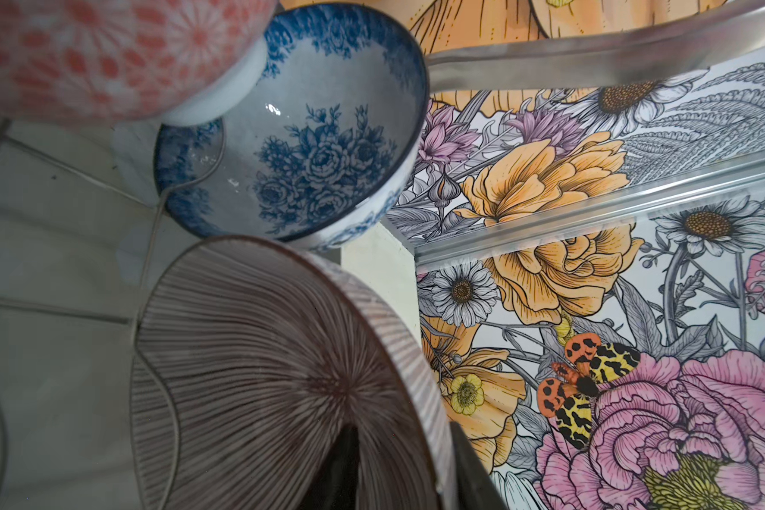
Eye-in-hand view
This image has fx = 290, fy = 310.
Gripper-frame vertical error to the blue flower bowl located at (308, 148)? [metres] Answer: It's 0.073 metres up in the gripper's frame.
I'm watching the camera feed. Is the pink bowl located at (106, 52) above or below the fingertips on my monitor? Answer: The pink bowl located at (106, 52) appears above the fingertips in the shot.
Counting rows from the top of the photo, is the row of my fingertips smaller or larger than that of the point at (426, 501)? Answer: The row number is smaller for the fingertips.
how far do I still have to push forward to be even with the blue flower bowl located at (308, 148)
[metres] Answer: 0.118 metres forward.
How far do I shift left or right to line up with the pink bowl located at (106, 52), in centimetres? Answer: Around 5.3 centimetres left.
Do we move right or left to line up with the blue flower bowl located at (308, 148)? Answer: Left for the blue flower bowl located at (308, 148).
